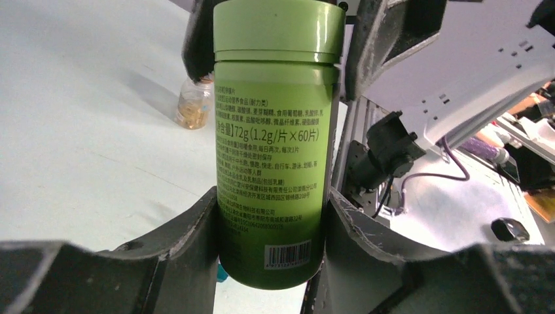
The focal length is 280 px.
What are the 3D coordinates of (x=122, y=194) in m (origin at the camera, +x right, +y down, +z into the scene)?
(-0.198, 0.047, 0.351)

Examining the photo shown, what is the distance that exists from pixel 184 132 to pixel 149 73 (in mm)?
140

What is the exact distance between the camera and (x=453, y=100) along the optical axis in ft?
1.295

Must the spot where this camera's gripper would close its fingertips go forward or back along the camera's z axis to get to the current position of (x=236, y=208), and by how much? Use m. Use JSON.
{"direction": "back", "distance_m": 0.042}

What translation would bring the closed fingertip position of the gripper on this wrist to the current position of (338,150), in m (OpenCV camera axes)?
(0.124, -0.033, 0.441)

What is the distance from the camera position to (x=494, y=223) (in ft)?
2.092

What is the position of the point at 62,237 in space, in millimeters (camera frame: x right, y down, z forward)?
(-232, 85, 298)

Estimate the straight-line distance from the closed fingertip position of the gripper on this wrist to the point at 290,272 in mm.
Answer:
46

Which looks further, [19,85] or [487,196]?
[487,196]

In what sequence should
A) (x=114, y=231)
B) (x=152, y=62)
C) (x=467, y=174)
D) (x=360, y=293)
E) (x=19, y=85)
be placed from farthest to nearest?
(x=467, y=174) → (x=152, y=62) → (x=19, y=85) → (x=114, y=231) → (x=360, y=293)

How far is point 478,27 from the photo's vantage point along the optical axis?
0.588 meters

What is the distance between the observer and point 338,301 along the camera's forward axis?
0.328ft

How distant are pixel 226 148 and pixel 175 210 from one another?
0.298m

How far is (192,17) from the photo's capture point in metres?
0.122

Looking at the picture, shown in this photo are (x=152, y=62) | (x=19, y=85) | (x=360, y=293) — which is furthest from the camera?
(x=152, y=62)

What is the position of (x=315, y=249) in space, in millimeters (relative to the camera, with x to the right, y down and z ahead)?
(15, 39, 118)

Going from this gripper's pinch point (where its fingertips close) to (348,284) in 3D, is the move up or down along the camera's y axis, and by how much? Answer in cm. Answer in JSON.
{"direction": "down", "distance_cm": 2.0}

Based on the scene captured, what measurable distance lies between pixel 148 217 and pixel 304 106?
0.320 meters

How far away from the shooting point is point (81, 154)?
0.360 metres

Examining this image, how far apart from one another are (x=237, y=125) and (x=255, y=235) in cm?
4.2

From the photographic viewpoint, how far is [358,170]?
52.0cm

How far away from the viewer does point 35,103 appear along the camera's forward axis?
0.376 m

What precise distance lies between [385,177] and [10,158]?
52.8 centimetres

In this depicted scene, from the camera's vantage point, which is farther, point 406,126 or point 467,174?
point 467,174

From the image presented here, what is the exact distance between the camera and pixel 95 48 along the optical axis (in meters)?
0.480

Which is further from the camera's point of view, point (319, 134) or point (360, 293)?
point (319, 134)

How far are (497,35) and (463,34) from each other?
0.064 metres
